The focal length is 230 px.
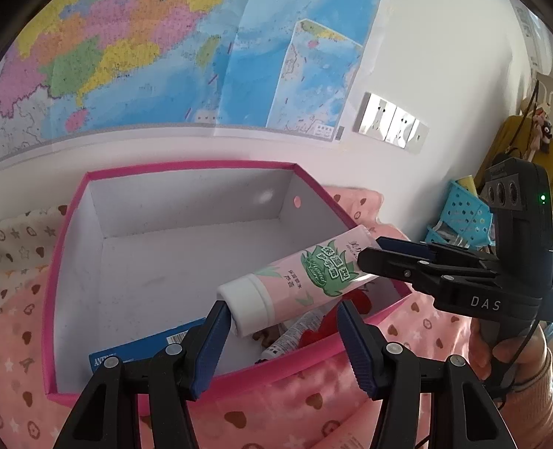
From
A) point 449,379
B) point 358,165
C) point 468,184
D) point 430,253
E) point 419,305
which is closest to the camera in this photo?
point 449,379

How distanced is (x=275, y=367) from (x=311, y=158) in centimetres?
34.5

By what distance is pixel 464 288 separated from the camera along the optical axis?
8.7 cm

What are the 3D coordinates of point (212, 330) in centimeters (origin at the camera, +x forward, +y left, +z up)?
(8.5, 2.7, -4.4)

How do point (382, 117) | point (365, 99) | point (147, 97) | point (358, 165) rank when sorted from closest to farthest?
point (147, 97) → point (365, 99) → point (382, 117) → point (358, 165)

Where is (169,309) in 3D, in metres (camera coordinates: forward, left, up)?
(0.216, 0.118, -0.090)

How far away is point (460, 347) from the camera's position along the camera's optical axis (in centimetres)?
24.0

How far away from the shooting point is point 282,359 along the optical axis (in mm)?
110

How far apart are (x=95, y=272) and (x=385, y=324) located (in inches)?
15.01

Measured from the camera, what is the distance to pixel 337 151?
0.402m

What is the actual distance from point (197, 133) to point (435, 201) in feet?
2.695

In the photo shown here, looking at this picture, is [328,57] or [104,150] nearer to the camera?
[104,150]

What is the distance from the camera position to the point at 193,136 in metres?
0.283

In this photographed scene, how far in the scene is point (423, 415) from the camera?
6.02 inches

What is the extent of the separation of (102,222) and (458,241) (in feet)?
3.393

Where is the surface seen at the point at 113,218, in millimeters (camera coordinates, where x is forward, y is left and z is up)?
(248, 217, 14)

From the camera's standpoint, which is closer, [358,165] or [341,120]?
[341,120]

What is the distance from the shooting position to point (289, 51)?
0.253 metres

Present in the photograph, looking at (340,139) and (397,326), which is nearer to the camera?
(397,326)

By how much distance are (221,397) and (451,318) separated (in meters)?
0.391

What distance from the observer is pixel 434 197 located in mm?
679

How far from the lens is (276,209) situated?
374 millimetres

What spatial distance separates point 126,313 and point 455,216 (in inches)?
38.40
